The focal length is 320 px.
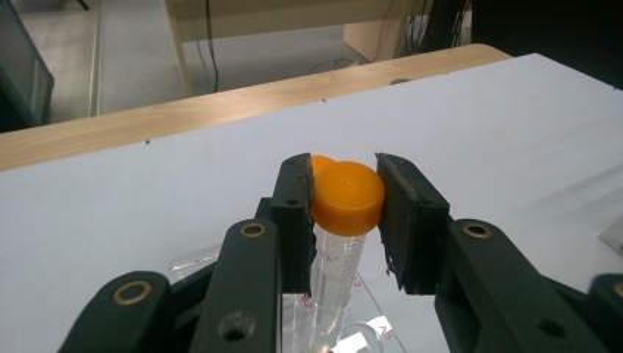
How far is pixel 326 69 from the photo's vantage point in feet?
6.426

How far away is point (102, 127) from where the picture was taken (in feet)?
1.189

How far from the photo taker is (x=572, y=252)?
243 mm

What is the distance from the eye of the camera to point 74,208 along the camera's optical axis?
25.3cm

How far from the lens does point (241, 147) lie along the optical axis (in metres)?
0.315

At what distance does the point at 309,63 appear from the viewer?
2.021 m

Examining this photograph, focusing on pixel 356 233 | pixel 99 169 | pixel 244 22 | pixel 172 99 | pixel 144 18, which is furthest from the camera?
pixel 144 18

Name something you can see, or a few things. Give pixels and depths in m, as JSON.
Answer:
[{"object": "tube", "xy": [346, 197], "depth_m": 0.094}]

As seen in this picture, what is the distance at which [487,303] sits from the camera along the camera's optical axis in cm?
5.4

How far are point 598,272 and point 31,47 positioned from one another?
2.030m

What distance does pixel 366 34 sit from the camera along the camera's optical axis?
6.591ft

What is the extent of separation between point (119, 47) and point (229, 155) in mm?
2334

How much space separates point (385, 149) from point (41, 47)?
2651 mm

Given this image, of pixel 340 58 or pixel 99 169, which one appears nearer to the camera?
pixel 99 169

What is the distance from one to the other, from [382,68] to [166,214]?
393 mm

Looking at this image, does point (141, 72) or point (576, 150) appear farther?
point (141, 72)

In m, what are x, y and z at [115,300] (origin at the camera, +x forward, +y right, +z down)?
(0.056, -0.035, 0.022)

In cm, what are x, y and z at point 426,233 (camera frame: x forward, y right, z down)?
(7.8, 2.8, 1.4)
